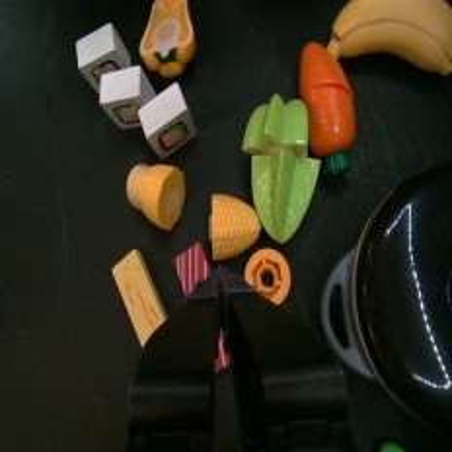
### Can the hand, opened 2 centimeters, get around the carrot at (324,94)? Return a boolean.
false

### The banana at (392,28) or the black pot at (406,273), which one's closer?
the black pot

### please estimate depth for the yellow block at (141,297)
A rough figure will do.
~25 centimeters

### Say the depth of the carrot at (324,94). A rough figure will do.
~22 centimeters

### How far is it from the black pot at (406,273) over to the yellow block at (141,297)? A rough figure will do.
~19 centimeters

